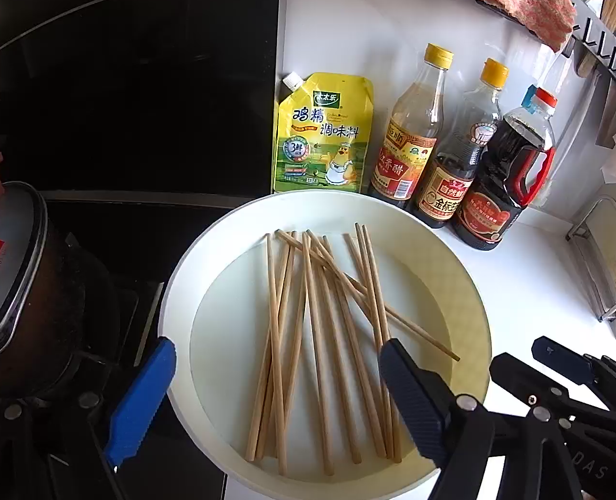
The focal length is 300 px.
far object the spot at [40, 375] vs the round white basin at [438, 247] = round white basin at [438, 247]
the spot at [149, 61] depth from viewpoint (millimetres) = 232
camera distance the yellow seasoning pouch at [321, 131] minus the spot at [350, 66] (millimetres) = 52
